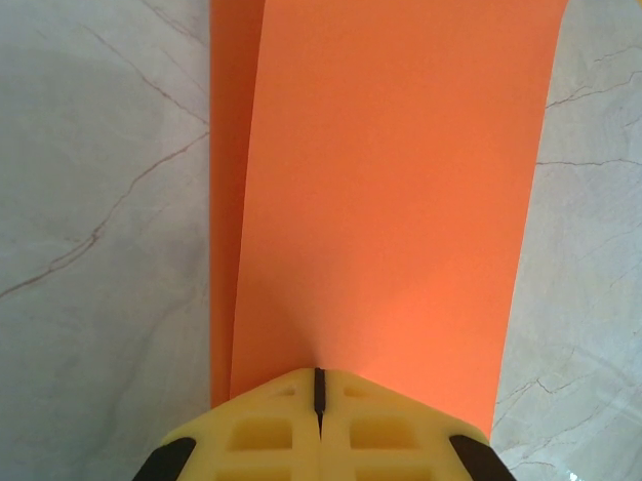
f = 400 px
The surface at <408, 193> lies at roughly 9.6 centimeters from the camera.
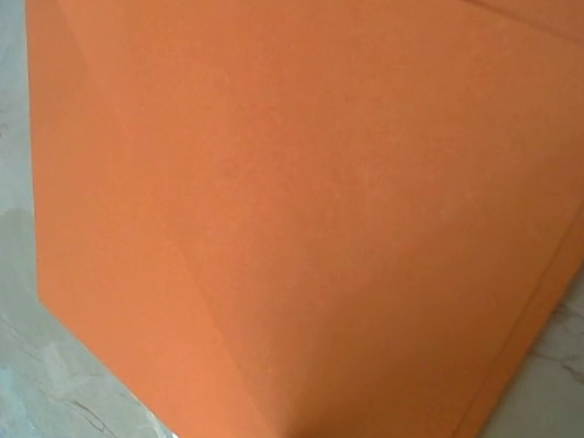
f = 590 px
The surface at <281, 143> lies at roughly 7.3 centimeters from the camera.
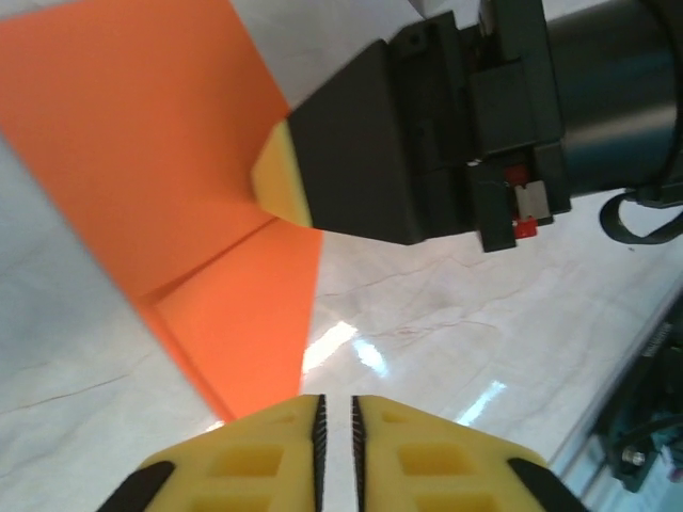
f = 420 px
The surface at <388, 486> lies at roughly 5.6 centimeters from the camera.
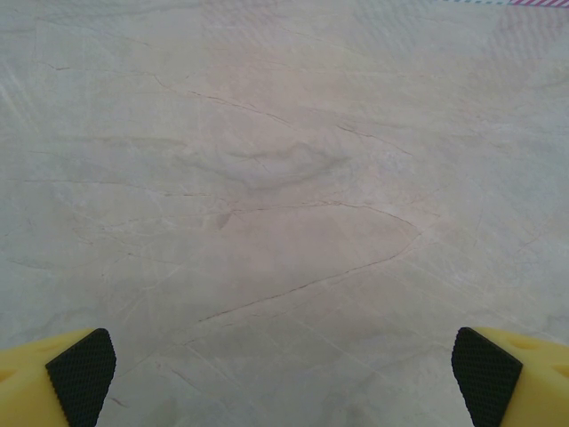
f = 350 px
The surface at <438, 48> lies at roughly 30.0 centimeters from the camera.
